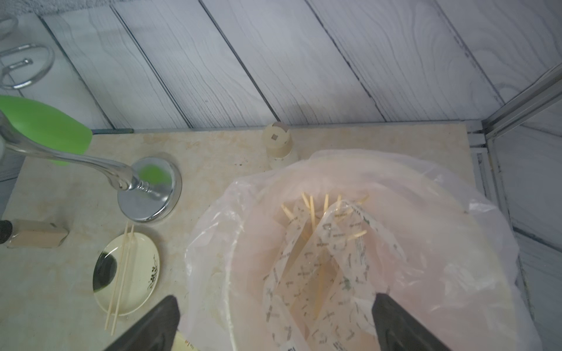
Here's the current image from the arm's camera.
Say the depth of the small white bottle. 0.327 m
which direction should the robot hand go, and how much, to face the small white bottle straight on 0.004 m to the left, then 0.001 m up
